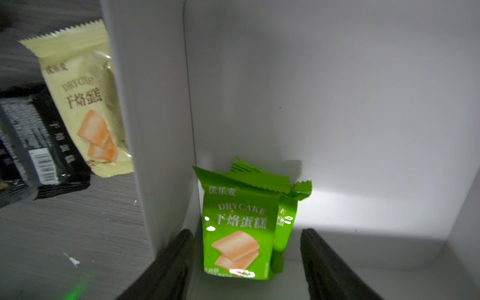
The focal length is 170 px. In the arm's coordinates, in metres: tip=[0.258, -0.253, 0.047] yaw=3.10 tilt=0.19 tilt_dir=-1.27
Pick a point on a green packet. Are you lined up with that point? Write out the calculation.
Green packet: at (242, 196)
Spot straight below the gripper: (242, 239)
Gap right in the picture ≈ 0.000 m
Gap up in the picture ≈ 0.023 m
Picture right, in the arm's axes = (cos(yaw), sin(yaw)) = (cos(3.10), sin(3.10)) = (-0.999, 0.042)
Picture up, in the arm's axes = (-sin(yaw), cos(yaw)) = (-0.042, -0.999)
Move = gap right × picture right + gap up × picture up = 0.000 × (-0.999, 0.042) + 0.023 × (-0.042, -0.999) = (-0.001, -0.023) m
Goal = tip + move = (0.258, -0.253) + (-0.001, -0.023) = (0.257, -0.276) m
Distance to move = √((-0.001)² + (-0.023)²) = 0.023 m
Lined up (within 0.02 m)? 0.023 ≥ 0.02, so no
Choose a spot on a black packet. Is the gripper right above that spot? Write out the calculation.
Black packet: at (50, 161)
Spot straight below the gripper: (242, 239)
Gap right in the picture ≈ -0.137 m
Gap up in the picture ≈ 0.031 m
Picture right, in the arm's axes = (cos(yaw), sin(yaw)) = (cos(3.10), sin(3.10)) = (-0.999, 0.042)
Picture up, in the arm's axes = (-sin(yaw), cos(yaw)) = (-0.042, -0.999)
Move = gap right × picture right + gap up × picture up = -0.137 × (-0.999, 0.042) + 0.031 × (-0.042, -0.999) = (0.136, -0.037) m
Goal = tip + move = (0.258, -0.253) + (0.136, -0.037) = (0.394, -0.290) m
Distance to move = √(0.136² + (-0.037)²) = 0.141 m
Lined up (within 0.02 m)? 0.141 ≥ 0.02, so no
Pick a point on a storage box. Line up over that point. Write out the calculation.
Storage box: at (332, 91)
Spot straight below the gripper: (242, 239)
Gap right in the picture ≈ 0.050 m
Gap up in the picture ≈ 0.076 m
Picture right, in the arm's axes = (cos(yaw), sin(yaw)) = (cos(3.10), sin(3.10)) = (-0.999, 0.042)
Picture up, in the arm's axes = (-sin(yaw), cos(yaw)) = (-0.042, -0.999)
Move = gap right × picture right + gap up × picture up = 0.050 × (-0.999, 0.042) + 0.076 × (-0.042, -0.999) = (-0.053, -0.074) m
Goal = tip + move = (0.258, -0.253) + (-0.053, -0.074) = (0.205, -0.327) m
Distance to move = √((-0.053)² + (-0.074)²) = 0.091 m
Lined up before moving (within 0.02 m)? 0.091 ≥ 0.02, so no
